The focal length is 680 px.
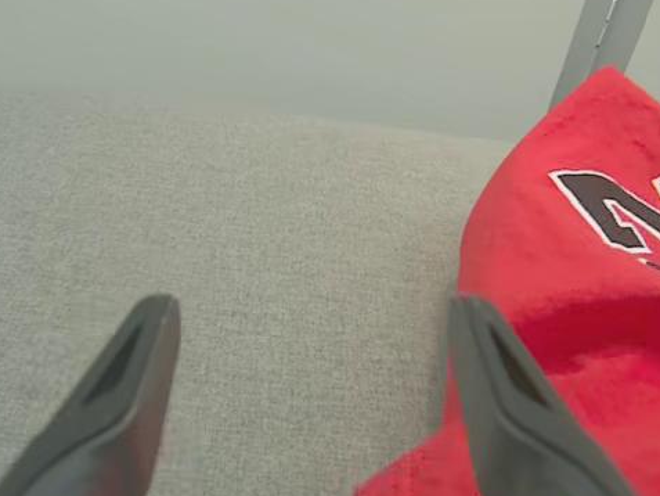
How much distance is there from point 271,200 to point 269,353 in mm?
124

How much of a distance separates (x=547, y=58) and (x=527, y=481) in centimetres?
79.7

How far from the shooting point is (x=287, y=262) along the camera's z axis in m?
0.33

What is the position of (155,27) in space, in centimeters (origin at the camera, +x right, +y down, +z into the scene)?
(-19.9, -25.1, 76.8)

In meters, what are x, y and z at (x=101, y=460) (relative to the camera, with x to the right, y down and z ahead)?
(-0.025, 0.023, 0.072)

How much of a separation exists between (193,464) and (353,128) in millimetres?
330

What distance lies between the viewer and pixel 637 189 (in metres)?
0.30

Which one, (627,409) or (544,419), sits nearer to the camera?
(544,419)

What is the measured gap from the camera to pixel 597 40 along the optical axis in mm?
796

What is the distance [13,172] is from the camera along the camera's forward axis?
1.205ft

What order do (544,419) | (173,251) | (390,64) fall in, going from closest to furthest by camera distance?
(544,419), (173,251), (390,64)

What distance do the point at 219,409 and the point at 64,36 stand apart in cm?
66.3

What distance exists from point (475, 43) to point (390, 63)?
0.318 ft

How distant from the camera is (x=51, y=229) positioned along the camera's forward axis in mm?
321

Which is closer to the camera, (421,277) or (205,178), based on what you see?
(421,277)

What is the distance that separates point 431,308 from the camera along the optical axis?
311mm

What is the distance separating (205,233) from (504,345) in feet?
0.84

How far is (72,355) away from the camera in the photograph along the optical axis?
0.25 metres

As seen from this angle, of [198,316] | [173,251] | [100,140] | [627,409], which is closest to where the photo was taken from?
[627,409]

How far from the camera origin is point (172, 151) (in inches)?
16.28

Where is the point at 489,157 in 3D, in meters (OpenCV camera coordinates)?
(0.111, -0.064, 0.486)

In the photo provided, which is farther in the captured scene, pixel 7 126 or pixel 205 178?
pixel 7 126

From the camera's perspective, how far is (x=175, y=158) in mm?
406
